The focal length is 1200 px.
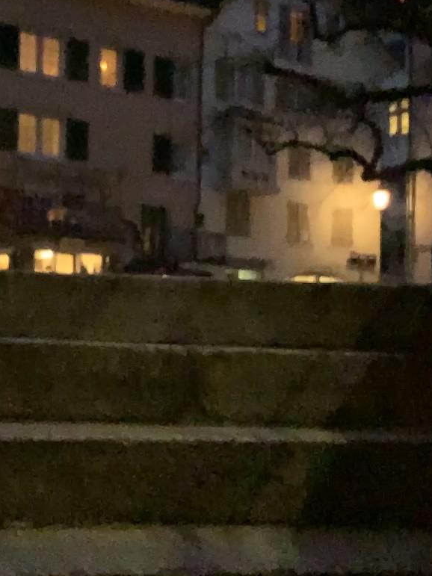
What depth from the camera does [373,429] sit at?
8.02ft

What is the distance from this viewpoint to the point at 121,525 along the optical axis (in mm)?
2001

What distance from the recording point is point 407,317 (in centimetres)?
289

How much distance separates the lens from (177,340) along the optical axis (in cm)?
267

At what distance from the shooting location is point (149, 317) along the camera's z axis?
2754 mm

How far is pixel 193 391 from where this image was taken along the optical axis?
8.15 ft

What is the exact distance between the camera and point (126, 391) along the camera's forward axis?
7.97 feet
